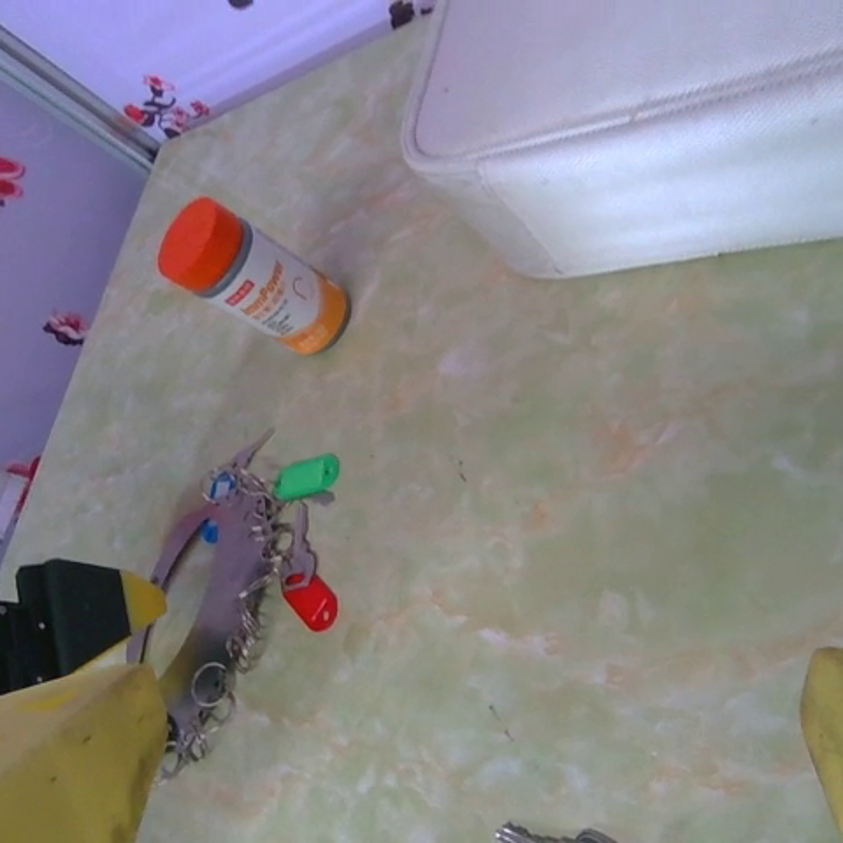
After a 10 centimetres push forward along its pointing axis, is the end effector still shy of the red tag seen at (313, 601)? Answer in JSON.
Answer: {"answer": true}
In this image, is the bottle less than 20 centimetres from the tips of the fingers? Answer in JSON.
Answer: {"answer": false}
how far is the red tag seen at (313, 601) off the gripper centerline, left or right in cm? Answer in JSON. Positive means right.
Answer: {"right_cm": -8.7}
